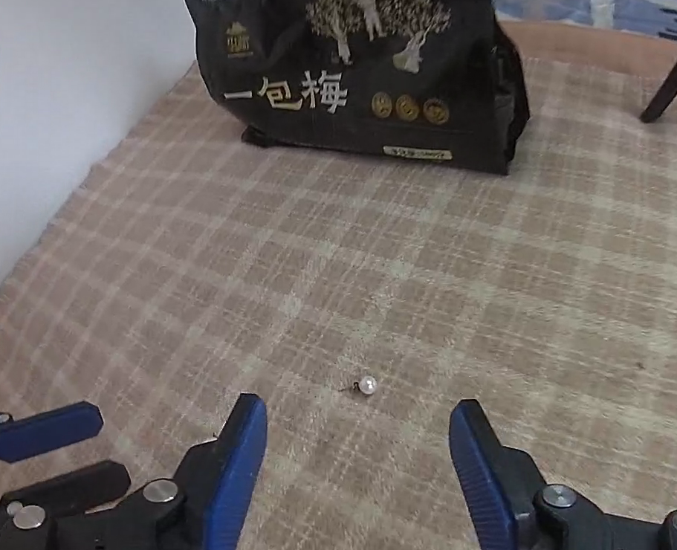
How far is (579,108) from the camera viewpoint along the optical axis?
0.931 feet

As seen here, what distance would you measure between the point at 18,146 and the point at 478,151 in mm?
442

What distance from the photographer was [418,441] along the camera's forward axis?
0.19 metres

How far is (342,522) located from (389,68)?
0.802ft

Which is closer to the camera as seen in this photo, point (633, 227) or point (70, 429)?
point (70, 429)

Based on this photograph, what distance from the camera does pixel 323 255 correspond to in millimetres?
271

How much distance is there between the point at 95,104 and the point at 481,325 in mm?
472

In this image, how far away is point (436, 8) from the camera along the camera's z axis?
0.692 ft

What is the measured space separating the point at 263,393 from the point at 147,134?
0.36m

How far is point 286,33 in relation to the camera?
276 mm

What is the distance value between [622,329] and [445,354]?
0.09 metres

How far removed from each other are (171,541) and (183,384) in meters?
0.19

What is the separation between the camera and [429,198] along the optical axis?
0.27m

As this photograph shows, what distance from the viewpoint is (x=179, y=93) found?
50.0 centimetres

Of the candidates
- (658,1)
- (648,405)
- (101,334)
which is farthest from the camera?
(658,1)

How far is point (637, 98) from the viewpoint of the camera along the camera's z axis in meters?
0.27

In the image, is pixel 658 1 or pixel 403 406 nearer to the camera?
pixel 403 406

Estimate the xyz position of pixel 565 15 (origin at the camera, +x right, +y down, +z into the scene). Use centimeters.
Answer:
(24.9, -29.0, 40.2)

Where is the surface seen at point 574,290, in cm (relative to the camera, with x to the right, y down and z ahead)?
(11.6, 0.7, 20.5)

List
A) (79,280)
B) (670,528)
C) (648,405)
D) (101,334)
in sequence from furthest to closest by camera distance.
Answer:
(79,280) → (101,334) → (648,405) → (670,528)

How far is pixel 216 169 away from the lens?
0.37 metres

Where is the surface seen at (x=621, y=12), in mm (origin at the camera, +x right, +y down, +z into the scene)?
(327, -310, 392)

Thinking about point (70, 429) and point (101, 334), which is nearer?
point (70, 429)
